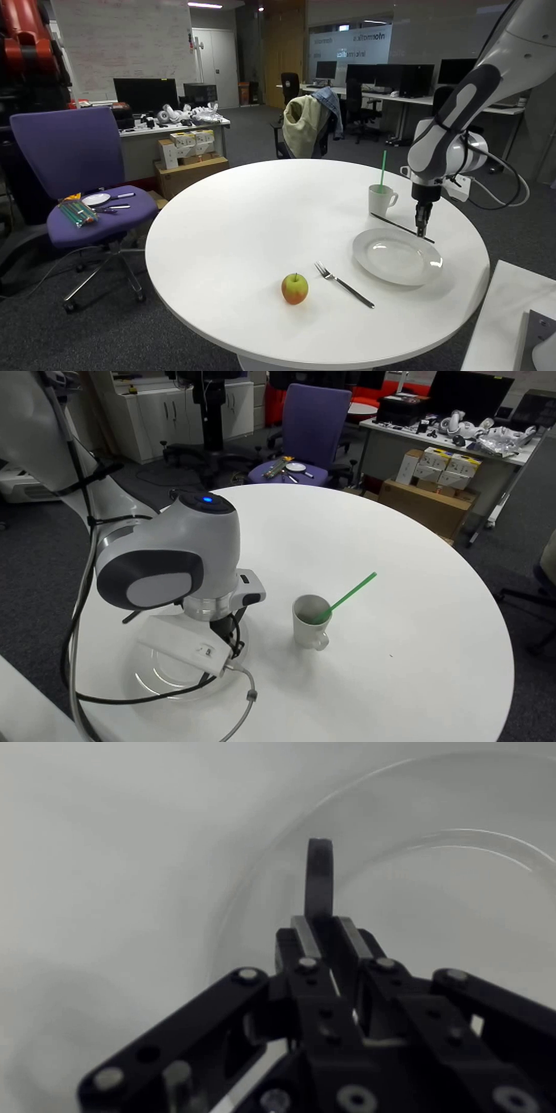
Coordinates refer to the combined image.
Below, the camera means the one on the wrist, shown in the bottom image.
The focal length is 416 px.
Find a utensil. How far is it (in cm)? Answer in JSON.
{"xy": [319, 876], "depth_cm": 17.1}
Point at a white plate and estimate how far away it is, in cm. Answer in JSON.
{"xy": [465, 918], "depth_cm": 22.7}
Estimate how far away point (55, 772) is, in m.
0.207
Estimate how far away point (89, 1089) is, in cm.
7.9
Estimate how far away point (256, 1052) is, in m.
0.120
